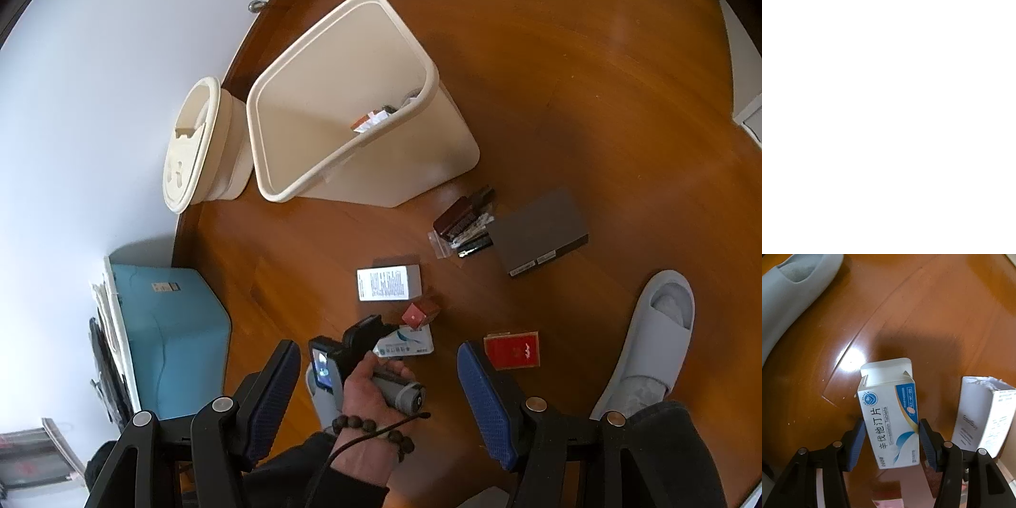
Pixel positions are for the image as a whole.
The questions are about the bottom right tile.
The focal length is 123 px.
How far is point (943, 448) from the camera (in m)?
0.069
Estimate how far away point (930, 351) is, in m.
0.114
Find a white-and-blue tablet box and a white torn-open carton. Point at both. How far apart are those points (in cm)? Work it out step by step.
White-and-blue tablet box: pixel (891, 414), depth: about 9.9 cm
White torn-open carton: pixel (985, 414), depth: about 9.5 cm
Offset across the image: about 9.6 cm
Depth offset = 9.9 - 9.5 = 0.4 cm
Straight-line distance = sqrt(offset across the image^2 + depth offset^2) = sqrt(9.6^2 + 0.4^2) = 9.6 cm
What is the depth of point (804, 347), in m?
0.105
